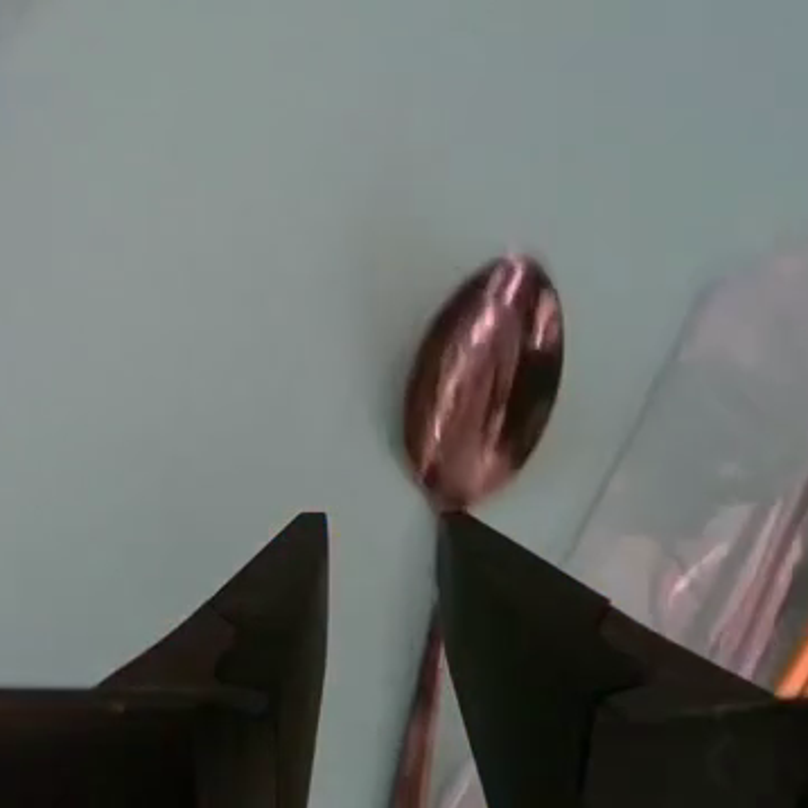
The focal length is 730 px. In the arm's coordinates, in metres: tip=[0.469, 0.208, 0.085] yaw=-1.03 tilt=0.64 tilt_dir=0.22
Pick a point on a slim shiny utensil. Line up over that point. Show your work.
Slim shiny utensil: pixel (481, 384)
Where the gripper would land: (276, 568)
Gap right in the image ≈ 0.052 m
Gap up in the image ≈ 0.048 m
Image right, in the arm's axes = (cos(yaw), sin(yaw)) = (cos(-1.03), sin(-1.03)) = (0.515, -0.857)
Image up, in the arm's axes = (-sin(yaw), cos(yaw)) = (0.857, 0.515)
Move = gap right * image right + gap up * image up = 0.052 * (0.515, -0.857) + 0.048 * (0.857, 0.515) = (0.068, -0.020) m
Target = tip + move = (0.469, 0.208) + (0.068, -0.020) = (0.537, 0.188) m
Distance to move = sqrt(0.068^2 + (-0.020)^2) = 0.071 m
Lined up before moving (within 0.02 m)? 0.071 >= 0.02, so no
